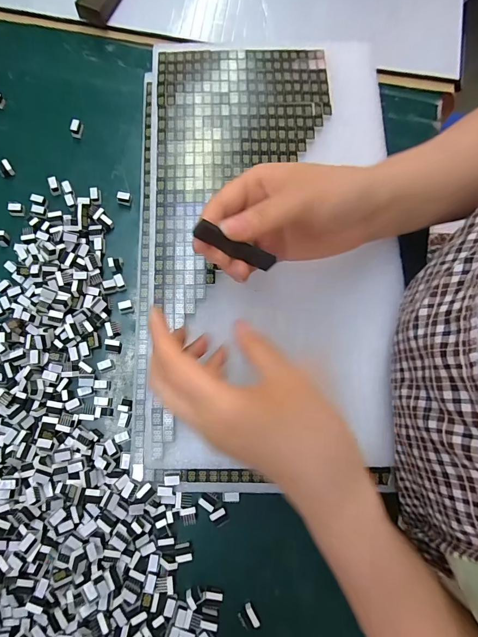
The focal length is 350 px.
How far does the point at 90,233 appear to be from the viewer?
302mm

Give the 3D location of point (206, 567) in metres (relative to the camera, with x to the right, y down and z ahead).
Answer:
(-0.028, 0.190, 0.259)

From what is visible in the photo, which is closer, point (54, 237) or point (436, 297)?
point (436, 297)

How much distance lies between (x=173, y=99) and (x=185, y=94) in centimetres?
1.2

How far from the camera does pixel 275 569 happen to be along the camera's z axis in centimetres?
26.7

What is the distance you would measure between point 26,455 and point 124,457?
0.245ft

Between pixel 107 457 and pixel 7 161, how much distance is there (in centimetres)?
28.9

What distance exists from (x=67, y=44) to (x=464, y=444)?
48.4 centimetres

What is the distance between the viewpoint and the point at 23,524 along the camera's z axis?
22.7cm

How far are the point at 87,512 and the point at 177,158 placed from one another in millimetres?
302

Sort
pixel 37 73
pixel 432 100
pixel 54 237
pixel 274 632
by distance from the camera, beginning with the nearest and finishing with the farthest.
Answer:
pixel 274 632 → pixel 54 237 → pixel 37 73 → pixel 432 100

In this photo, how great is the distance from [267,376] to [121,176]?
250 millimetres

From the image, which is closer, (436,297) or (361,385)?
(436,297)

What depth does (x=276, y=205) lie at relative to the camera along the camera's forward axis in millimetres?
225

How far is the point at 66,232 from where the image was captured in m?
0.287

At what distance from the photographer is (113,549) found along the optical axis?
9.41 inches

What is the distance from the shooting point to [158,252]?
28.4 centimetres

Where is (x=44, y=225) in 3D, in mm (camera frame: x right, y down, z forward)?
(-179, -83, 294)

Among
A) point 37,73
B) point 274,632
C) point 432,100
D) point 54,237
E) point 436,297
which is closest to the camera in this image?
point 436,297

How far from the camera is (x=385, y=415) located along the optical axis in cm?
29.4

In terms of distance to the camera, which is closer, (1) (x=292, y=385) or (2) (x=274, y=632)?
(1) (x=292, y=385)

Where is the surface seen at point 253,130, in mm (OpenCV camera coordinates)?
(7, -166, 323)

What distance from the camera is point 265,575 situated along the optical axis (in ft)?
0.872
